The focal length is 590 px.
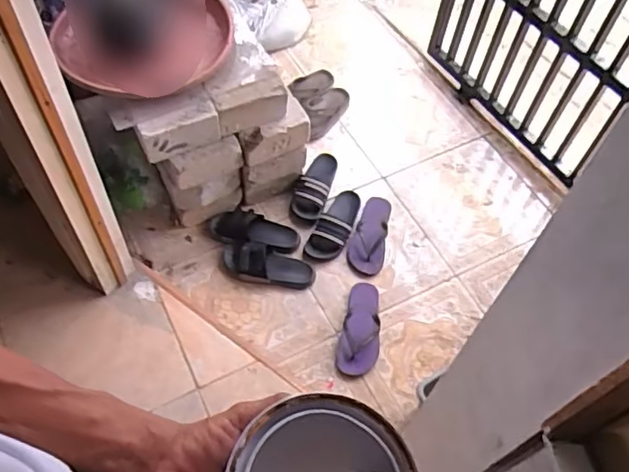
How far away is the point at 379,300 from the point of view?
165.6 cm

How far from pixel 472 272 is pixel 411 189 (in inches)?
13.46

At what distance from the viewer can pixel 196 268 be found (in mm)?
1689

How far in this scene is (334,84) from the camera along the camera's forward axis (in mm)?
2070

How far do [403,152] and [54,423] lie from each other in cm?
166.2

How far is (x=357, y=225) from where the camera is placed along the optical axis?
5.750ft

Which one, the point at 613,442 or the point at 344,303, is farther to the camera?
the point at 344,303

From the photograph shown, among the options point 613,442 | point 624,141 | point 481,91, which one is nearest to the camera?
point 624,141

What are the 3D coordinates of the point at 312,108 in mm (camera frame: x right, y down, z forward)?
(-7, -433, 2010)

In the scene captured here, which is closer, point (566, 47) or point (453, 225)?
point (566, 47)

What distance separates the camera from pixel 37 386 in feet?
1.37

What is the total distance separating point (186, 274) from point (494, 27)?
1.21 metres

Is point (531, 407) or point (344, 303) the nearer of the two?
point (531, 407)

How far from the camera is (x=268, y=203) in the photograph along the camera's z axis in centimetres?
180.1

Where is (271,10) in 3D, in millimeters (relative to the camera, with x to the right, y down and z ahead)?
(-161, -846, 2218)

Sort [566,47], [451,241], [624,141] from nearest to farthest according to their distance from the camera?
[624,141]
[566,47]
[451,241]

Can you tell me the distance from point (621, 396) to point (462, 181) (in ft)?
5.41

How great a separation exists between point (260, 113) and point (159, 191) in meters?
0.39

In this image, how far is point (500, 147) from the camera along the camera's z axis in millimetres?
1955

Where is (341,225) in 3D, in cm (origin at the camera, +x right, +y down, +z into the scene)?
(7.8, -3.0, 173.7)

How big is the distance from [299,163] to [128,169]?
0.50m

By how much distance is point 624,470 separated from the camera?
38.1 cm

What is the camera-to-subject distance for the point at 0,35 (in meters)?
0.88
